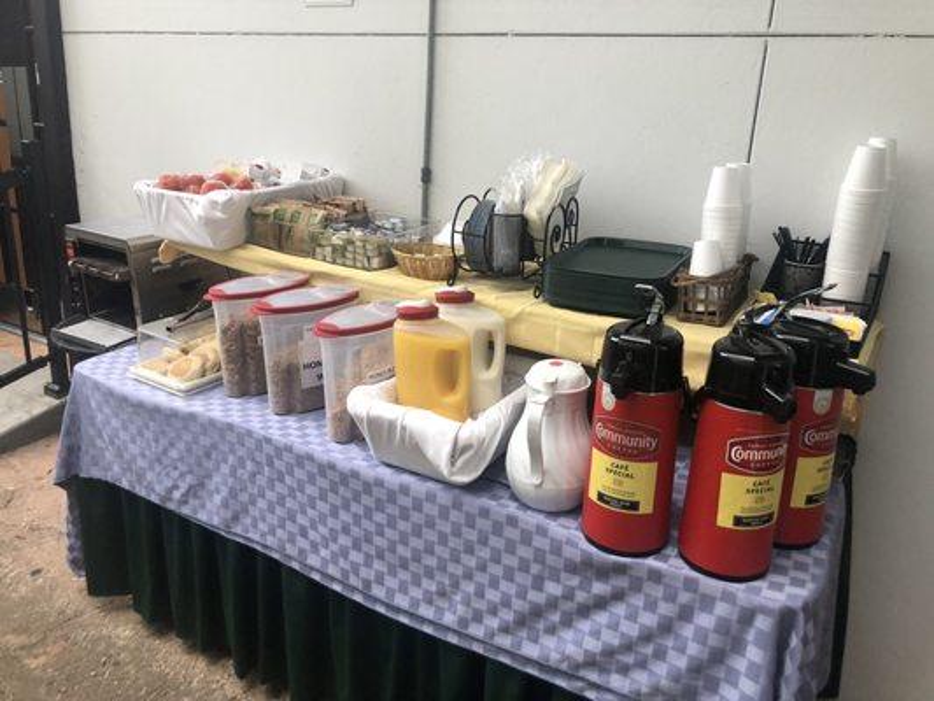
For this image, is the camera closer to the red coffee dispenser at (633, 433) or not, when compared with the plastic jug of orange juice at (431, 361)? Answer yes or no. yes
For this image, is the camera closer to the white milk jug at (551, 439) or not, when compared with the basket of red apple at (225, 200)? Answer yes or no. yes
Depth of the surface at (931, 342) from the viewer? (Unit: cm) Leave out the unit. 189.8
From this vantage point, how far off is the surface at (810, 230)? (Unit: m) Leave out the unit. 1.915
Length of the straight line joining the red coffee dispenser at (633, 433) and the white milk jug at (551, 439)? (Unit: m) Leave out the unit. 0.171
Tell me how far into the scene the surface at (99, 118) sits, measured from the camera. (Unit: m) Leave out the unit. 2.906
